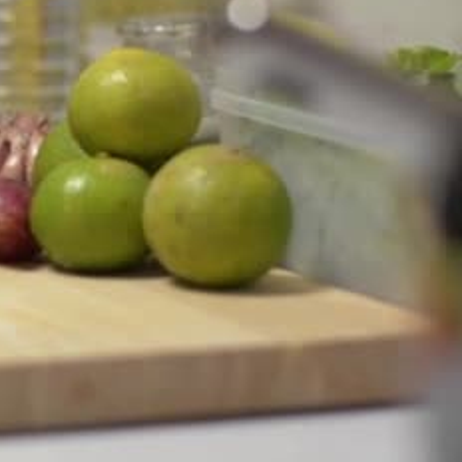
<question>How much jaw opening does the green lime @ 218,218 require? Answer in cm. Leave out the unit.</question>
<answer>5.4</answer>
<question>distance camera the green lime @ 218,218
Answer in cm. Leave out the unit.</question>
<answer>117.5</answer>
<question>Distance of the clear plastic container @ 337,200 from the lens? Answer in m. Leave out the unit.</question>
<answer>1.217</answer>
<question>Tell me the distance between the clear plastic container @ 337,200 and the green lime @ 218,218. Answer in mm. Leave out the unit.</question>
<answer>67</answer>
